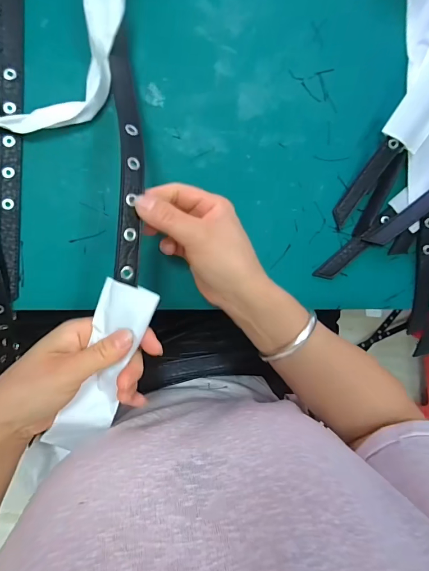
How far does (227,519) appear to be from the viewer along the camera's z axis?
209 mm

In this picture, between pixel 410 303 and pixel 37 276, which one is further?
pixel 410 303

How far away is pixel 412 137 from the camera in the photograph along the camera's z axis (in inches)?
14.07

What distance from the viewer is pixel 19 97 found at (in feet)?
1.099

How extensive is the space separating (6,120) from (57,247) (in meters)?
0.121

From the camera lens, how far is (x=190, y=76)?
0.353 meters

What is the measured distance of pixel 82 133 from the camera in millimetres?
342

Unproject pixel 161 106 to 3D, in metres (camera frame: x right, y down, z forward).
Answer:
(-0.052, -0.177, 0.352)

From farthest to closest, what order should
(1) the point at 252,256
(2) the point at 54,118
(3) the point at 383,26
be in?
1. (3) the point at 383,26
2. (2) the point at 54,118
3. (1) the point at 252,256

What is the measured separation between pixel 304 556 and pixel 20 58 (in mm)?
447

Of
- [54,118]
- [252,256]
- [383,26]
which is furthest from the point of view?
[383,26]

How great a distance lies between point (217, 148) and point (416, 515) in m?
0.338

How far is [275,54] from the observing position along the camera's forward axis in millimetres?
362

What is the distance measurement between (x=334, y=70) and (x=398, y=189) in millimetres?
142

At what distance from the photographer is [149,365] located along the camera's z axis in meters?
0.379

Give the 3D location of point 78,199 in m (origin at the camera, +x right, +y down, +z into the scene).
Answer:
(-0.134, -0.085, 0.351)

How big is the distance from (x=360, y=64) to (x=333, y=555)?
0.426 metres

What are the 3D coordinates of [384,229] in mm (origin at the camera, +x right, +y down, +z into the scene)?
(183, -61, 382)

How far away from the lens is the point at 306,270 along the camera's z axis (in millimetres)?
384

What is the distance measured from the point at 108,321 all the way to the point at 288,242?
0.205 metres

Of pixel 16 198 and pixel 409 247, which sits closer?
pixel 16 198

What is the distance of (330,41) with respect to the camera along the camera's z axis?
1.213ft

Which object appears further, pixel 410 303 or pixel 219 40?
pixel 410 303
